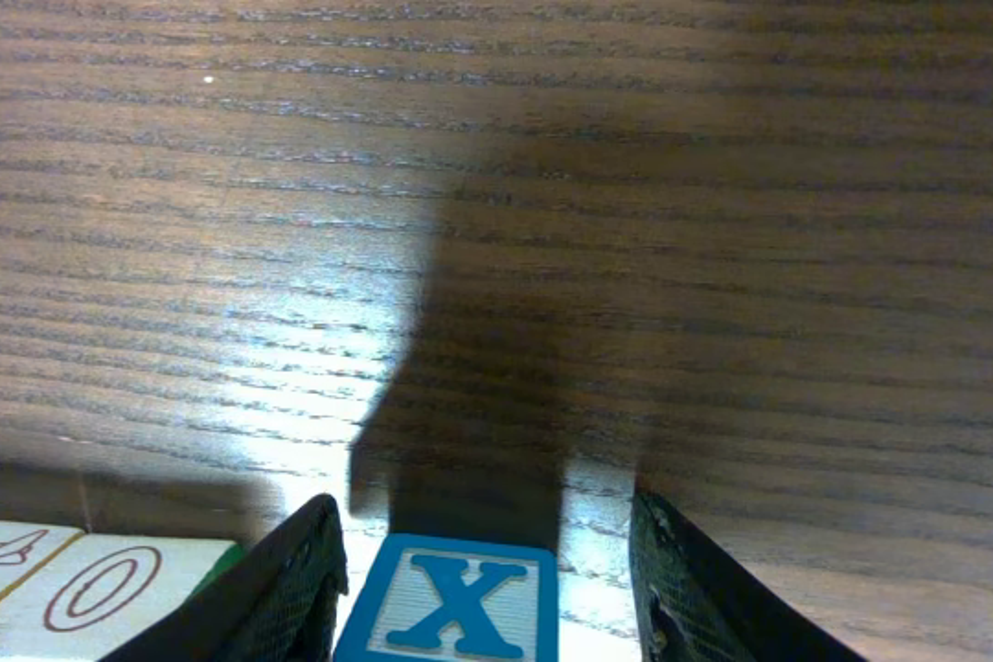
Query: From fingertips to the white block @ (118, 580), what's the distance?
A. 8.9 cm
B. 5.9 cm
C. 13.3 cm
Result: B
